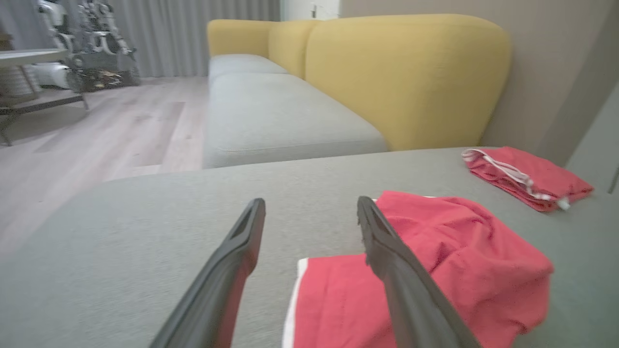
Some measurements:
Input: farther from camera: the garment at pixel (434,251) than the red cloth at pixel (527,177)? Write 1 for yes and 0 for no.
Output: 0
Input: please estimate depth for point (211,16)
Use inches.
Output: Estimated at 119 inches.
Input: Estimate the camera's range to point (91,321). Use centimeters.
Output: 21 centimeters.
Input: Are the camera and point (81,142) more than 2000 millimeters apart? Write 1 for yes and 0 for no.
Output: 0
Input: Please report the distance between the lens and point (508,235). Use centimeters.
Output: It's roughly 25 centimeters from the lens.
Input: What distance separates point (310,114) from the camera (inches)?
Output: Roughly 32 inches.
